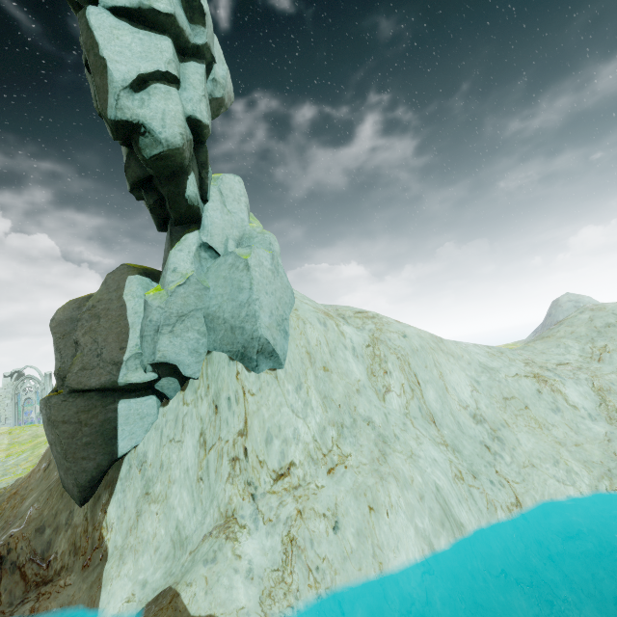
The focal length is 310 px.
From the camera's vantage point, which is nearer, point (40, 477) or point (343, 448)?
point (343, 448)

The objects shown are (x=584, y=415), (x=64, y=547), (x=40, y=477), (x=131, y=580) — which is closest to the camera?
(x=131, y=580)

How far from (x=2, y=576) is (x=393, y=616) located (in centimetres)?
1553

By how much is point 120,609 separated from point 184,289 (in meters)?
12.4

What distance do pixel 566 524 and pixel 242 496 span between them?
13070mm

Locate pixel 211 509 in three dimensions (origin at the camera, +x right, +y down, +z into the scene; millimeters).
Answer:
(-3977, 8251, 12664)

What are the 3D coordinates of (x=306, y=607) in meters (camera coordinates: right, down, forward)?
(-0.08, 9.56, 9.85)

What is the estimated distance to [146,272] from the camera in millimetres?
16812

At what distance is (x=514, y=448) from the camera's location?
47.8 ft

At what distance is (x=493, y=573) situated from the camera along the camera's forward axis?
36.6ft

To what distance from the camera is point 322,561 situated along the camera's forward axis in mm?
10805

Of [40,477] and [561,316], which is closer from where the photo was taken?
[40,477]

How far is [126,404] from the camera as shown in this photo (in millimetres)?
15375

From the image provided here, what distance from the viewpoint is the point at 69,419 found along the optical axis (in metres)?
14.5

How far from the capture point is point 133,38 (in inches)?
503

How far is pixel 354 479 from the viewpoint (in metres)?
12.5

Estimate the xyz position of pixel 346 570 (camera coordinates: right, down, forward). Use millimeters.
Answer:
(1314, 9035, 10648)

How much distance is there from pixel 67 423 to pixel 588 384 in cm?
2643

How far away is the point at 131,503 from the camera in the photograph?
13.8m

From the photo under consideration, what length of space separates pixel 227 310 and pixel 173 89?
10.00 m

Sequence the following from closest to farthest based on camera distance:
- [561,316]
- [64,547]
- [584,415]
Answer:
[64,547] → [584,415] → [561,316]

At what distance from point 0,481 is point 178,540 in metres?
18.6

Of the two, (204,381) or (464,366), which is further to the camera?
(464,366)
